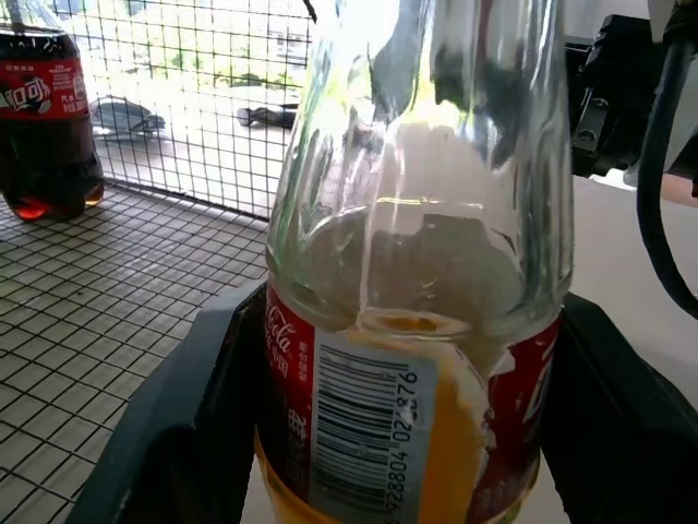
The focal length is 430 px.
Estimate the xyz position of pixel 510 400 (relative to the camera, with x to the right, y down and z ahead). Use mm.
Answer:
(23, 20, 62)

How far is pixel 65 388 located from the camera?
17.0 cm

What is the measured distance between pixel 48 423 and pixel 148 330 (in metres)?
0.058

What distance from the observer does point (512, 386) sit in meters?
0.061

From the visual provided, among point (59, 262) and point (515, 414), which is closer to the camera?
point (515, 414)

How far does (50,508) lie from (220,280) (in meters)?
0.137

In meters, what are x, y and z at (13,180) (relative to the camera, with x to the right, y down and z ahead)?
(-0.204, -0.050, 0.258)

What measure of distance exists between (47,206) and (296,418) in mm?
290

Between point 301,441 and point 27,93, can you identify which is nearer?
point 301,441

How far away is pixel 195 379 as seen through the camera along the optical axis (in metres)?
0.063

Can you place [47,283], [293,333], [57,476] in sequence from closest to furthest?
[293,333] → [57,476] → [47,283]

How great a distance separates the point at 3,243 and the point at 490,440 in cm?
29.6

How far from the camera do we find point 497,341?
0.196 feet

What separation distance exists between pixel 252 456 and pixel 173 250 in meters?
0.221

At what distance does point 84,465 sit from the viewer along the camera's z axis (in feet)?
0.472

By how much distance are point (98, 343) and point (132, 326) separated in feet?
0.053

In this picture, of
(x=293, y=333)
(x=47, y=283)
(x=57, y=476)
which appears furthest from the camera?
(x=47, y=283)

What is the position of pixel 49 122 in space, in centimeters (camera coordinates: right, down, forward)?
(-17.5, -8.2, 24.9)

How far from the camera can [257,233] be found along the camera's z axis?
1.002 ft

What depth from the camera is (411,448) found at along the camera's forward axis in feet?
0.194

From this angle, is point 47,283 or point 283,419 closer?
point 283,419

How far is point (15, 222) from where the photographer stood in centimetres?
27.5

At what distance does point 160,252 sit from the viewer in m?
0.268
